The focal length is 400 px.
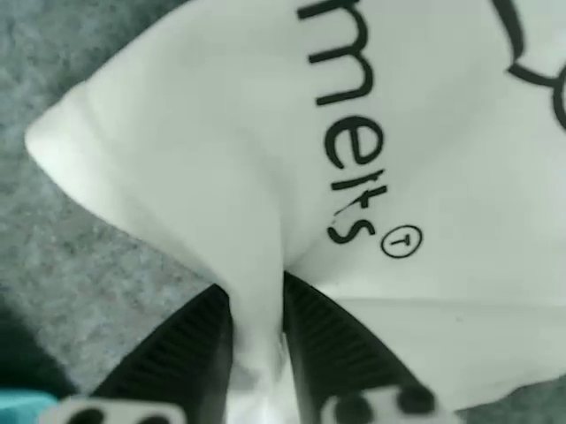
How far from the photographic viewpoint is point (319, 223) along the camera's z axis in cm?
10.8

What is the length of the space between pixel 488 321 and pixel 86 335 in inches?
5.00

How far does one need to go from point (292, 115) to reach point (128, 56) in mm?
38

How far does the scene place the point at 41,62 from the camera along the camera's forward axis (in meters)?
0.089

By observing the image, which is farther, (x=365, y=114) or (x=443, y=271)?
(x=443, y=271)

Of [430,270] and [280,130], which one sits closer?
[280,130]

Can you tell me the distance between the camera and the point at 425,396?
7.4 cm

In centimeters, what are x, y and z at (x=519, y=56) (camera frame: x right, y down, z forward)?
(5.4, -3.6, 9.1)

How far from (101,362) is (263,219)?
0.258 ft

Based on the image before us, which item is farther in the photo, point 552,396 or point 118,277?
point 552,396

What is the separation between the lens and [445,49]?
8.9 centimetres

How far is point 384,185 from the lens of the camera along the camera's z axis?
104 millimetres

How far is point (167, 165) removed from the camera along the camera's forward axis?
0.095 m

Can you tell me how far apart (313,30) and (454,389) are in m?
0.121

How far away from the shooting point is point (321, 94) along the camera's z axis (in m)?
0.092

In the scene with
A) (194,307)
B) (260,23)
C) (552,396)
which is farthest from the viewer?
(552,396)

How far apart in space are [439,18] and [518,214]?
57mm

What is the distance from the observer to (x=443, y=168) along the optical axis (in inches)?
4.07

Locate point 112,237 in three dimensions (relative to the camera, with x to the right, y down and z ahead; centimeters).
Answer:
(-4.7, 0.7, 11.1)

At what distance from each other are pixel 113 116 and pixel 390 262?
0.082 metres

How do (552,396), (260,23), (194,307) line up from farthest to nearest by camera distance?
1. (552,396)
2. (194,307)
3. (260,23)

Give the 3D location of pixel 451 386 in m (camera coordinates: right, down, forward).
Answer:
(0.056, 0.058, 0.133)

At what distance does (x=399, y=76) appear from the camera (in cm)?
9.1
